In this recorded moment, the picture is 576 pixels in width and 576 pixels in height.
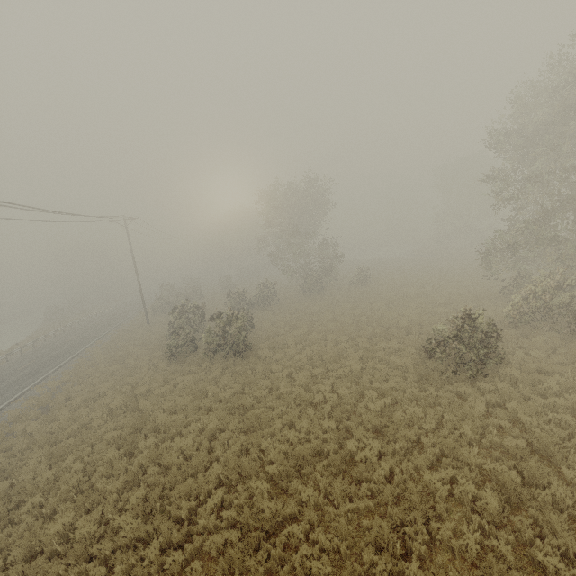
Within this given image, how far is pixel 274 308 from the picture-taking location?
29.8m

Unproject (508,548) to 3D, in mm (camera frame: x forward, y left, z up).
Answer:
(5762, -4420, -5213)

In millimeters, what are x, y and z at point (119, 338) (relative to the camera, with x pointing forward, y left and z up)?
(27953, 16379, -4935)

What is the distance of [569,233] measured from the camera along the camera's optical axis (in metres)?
19.7

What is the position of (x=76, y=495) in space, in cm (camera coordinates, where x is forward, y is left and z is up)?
(970, 711, -699)

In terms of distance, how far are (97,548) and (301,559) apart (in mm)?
5548

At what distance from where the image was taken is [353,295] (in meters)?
28.5

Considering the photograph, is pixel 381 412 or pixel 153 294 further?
pixel 153 294

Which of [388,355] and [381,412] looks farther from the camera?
[388,355]

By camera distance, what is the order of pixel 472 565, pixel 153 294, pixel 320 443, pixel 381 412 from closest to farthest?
pixel 472 565
pixel 320 443
pixel 381 412
pixel 153 294

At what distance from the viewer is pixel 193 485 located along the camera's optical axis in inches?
351

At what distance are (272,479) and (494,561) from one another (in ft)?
18.6

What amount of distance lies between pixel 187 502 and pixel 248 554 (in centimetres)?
234

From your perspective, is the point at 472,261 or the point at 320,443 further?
the point at 472,261

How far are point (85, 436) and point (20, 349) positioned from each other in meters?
24.8

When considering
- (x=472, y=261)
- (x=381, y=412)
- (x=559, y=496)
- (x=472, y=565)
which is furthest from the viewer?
(x=472, y=261)

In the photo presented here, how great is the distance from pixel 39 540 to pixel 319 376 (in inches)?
427

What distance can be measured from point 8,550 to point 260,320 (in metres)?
19.2

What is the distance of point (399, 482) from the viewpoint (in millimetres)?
7922

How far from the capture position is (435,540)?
650 cm
